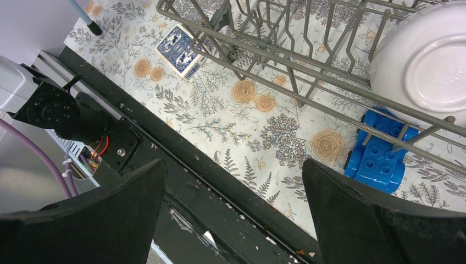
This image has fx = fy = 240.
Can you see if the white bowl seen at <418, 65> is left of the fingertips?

no

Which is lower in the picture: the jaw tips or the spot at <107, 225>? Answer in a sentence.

The spot at <107, 225> is lower in the picture.

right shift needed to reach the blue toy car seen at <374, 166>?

yes

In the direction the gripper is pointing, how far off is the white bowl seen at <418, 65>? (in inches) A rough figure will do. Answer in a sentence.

Depth-wise, along the approach, the white bowl seen at <418, 65> lies in front of the fingers by 3 inches.

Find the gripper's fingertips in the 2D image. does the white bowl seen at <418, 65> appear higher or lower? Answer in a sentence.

The white bowl seen at <418, 65> is higher in the 2D image.

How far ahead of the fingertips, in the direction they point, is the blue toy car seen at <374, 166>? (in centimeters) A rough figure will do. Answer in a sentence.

Along where the gripper points, the separation between its tips and the blue toy car seen at <374, 166> is 6 centimeters.

